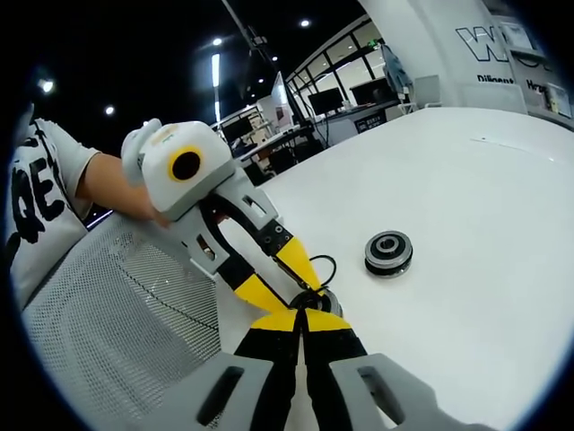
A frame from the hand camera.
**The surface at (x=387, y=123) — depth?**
666 millimeters

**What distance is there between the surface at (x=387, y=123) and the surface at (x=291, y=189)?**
576 millimeters

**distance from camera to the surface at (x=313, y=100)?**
2228 millimeters

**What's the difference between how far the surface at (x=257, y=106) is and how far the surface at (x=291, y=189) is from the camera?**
4129 millimeters

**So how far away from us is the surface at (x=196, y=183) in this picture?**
130 millimeters

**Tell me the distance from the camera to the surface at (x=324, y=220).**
261 millimeters

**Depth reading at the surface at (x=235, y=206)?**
152 millimeters

